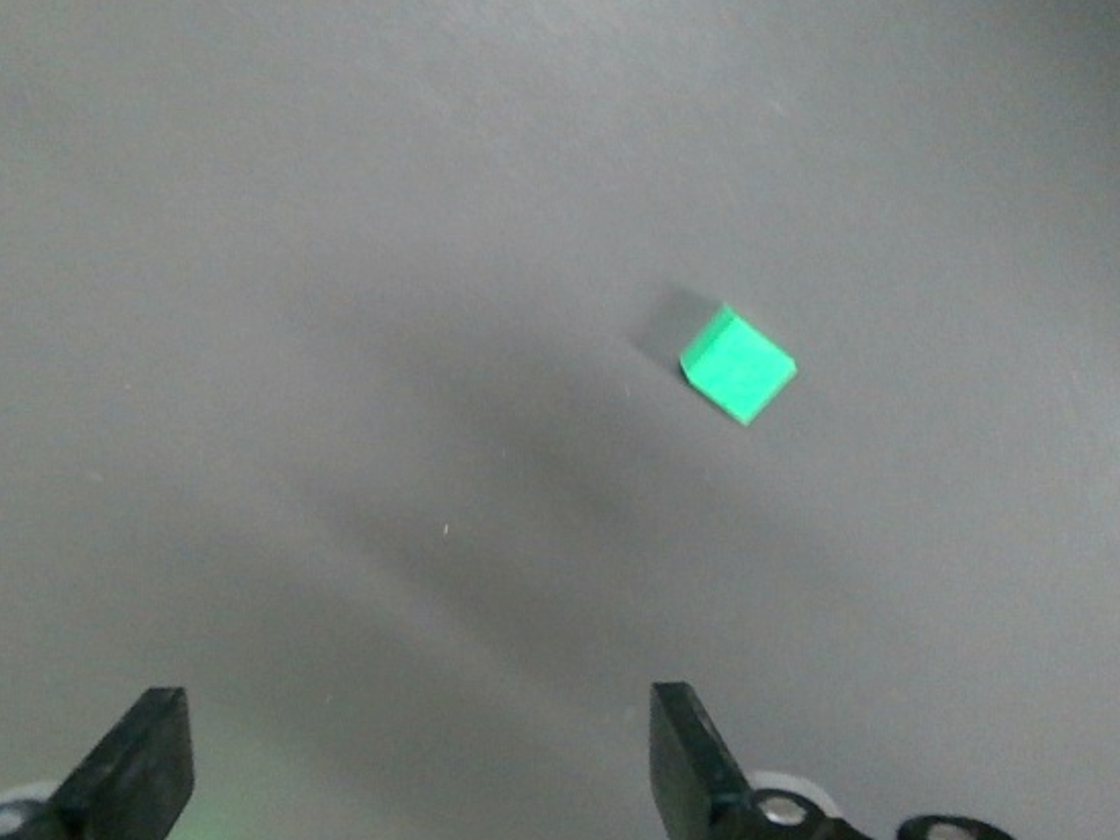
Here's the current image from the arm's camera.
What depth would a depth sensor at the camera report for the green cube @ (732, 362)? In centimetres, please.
In this image, the depth of the green cube @ (732, 362) is roughly 38 cm.
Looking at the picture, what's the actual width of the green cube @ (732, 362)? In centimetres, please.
The real width of the green cube @ (732, 362) is roughly 5 cm.
